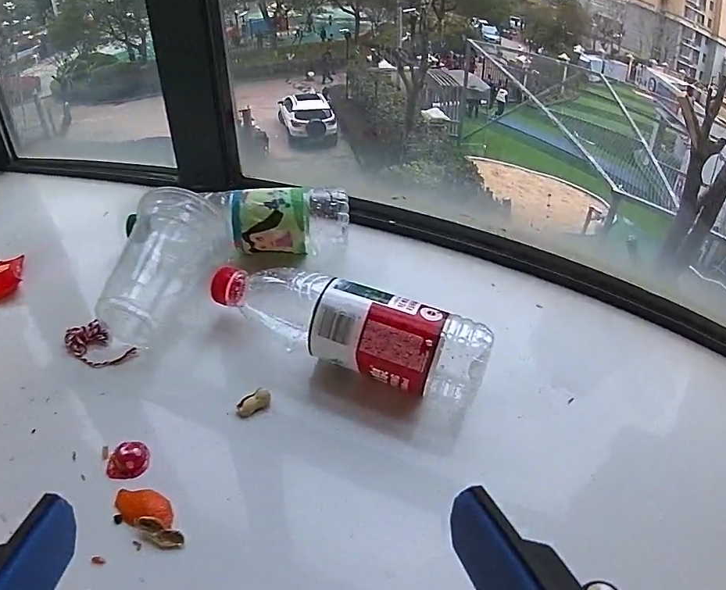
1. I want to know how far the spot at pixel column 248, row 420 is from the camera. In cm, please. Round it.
~33 cm.
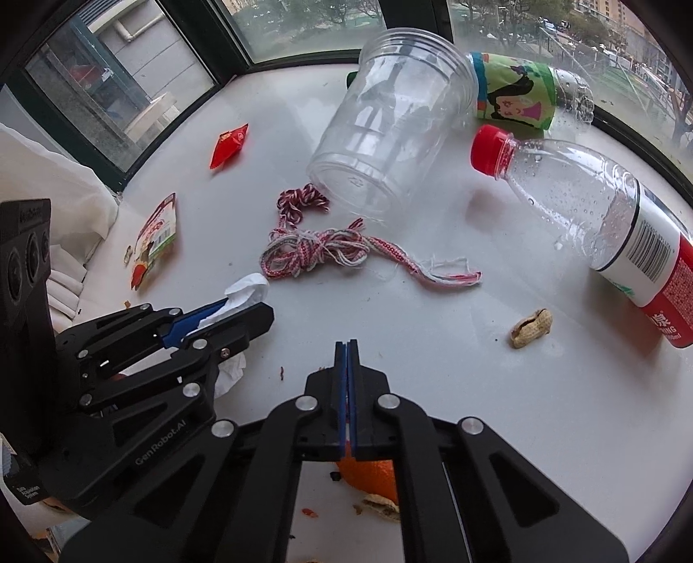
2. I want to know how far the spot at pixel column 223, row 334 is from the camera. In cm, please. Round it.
~12 cm.
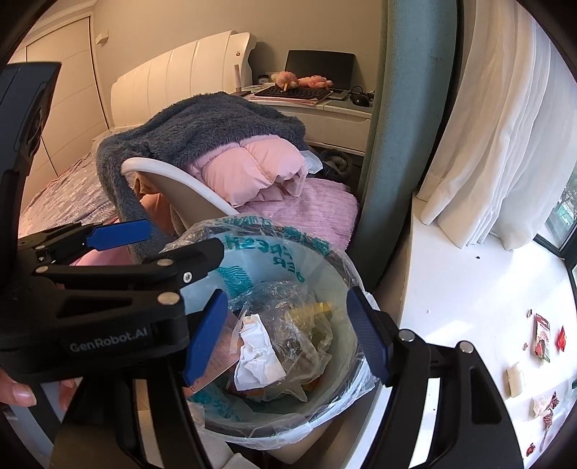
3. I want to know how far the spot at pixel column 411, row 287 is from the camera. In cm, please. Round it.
~32 cm.
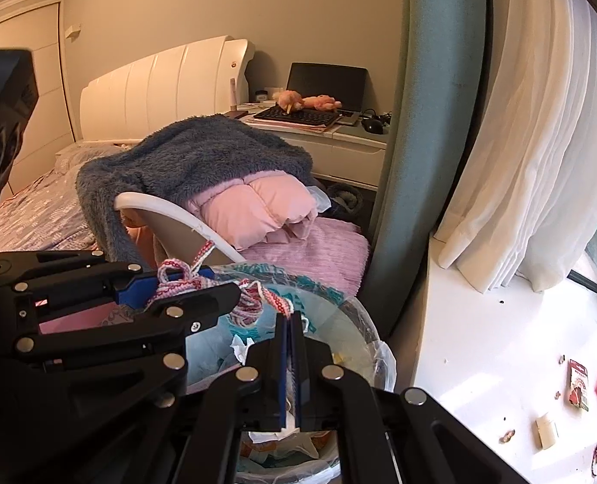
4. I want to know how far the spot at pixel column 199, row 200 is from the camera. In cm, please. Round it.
~42 cm.
